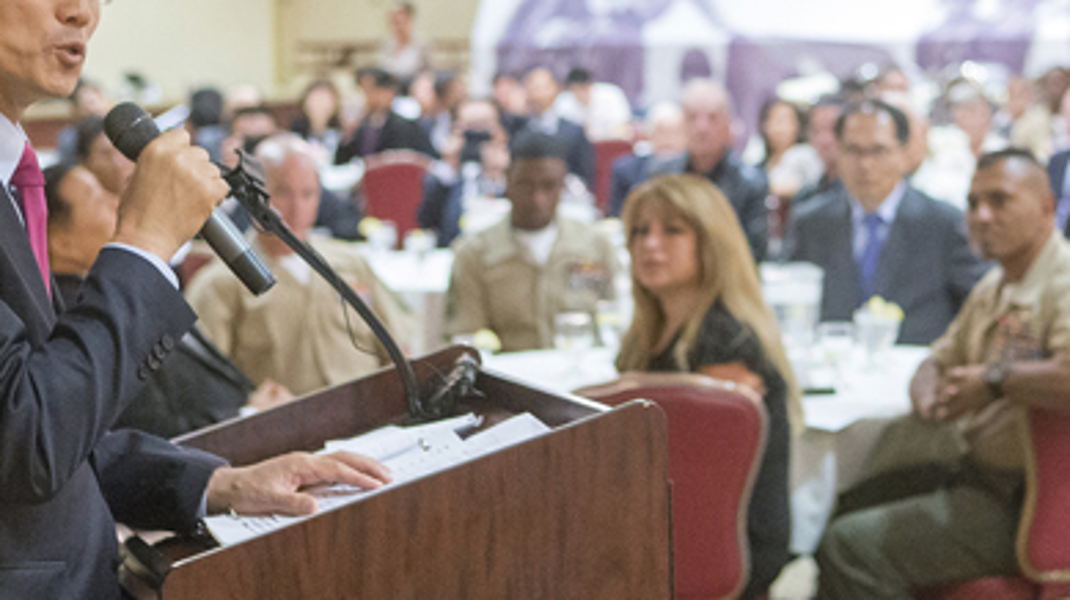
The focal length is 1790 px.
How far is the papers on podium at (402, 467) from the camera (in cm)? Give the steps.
Endpoints: (203, 527), (523, 413)
Real span ≈ 31.6 cm
Span in the image = √((523 − 203)² + (527 − 413)²) = 340 px
Depth = focal length × real span / span in the image = 1790 × 31.6 / 340 = 166.4 cm
